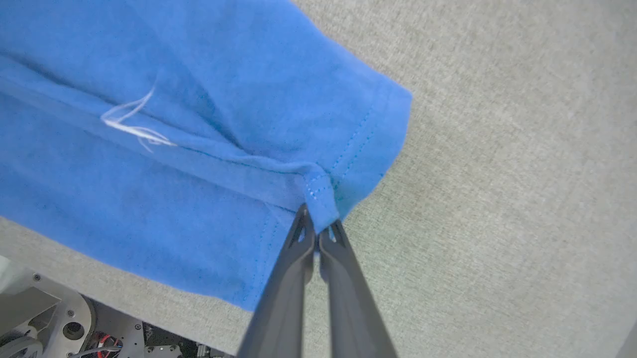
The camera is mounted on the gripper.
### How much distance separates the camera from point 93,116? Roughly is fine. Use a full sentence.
Relative to the camera, point 93,116 sits at a depth of 10 cm.

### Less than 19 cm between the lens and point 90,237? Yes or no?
Yes.

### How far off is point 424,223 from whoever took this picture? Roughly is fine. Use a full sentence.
The depth of point 424,223 is 13 cm.

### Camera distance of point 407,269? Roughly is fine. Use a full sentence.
In camera coordinates, point 407,269 has a depth of 13 cm.

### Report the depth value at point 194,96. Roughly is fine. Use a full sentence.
Measured from the camera, point 194,96 is 11 cm away.

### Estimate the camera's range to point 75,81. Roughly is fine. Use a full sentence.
In this image, the depth of point 75,81 is roughly 10 cm.

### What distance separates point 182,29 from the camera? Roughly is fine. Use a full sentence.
The distance between the camera and point 182,29 comes out to 10 cm.

